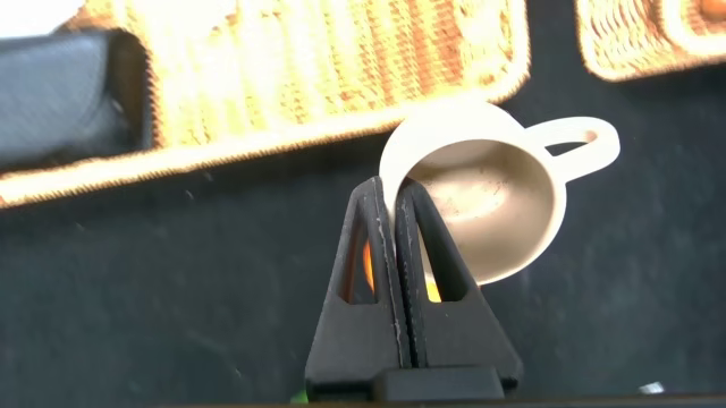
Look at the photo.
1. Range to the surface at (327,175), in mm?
253mm
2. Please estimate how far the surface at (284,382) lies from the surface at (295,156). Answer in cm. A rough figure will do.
16cm
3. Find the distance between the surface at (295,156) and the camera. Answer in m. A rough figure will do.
0.25m
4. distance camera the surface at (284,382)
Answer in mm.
260mm
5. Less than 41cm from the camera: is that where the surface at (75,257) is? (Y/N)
Y
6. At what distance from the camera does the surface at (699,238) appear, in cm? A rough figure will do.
31cm
